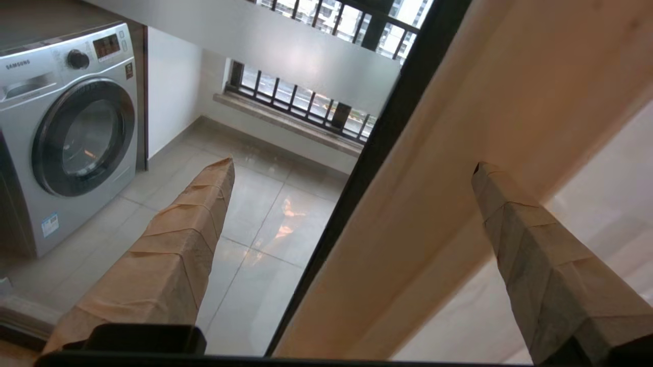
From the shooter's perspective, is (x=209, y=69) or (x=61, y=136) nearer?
(x=61, y=136)

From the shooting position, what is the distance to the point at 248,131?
86.44 inches

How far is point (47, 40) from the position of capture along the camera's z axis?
97.6cm

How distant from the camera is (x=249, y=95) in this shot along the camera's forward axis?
6.965ft

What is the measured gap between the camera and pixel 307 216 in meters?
1.921

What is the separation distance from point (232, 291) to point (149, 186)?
744mm

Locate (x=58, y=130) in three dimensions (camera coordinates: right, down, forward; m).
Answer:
(-0.897, -0.192, 1.077)

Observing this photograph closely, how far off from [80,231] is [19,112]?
2.146 ft

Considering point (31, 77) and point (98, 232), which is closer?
point (31, 77)

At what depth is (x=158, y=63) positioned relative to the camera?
1516mm

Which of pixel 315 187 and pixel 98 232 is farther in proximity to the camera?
pixel 315 187

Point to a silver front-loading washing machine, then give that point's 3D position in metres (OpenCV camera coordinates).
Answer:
[69, 132], at (-0.911, -0.194, 1.138)

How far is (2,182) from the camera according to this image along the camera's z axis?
1.015 meters

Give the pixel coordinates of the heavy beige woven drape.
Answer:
(458,168)

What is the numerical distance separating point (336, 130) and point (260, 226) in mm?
804

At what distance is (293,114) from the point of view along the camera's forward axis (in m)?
2.145

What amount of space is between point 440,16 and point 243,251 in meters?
1.477

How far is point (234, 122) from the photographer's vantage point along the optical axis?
2173 millimetres

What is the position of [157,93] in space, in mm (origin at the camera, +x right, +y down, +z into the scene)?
(-843, -461, 1590)
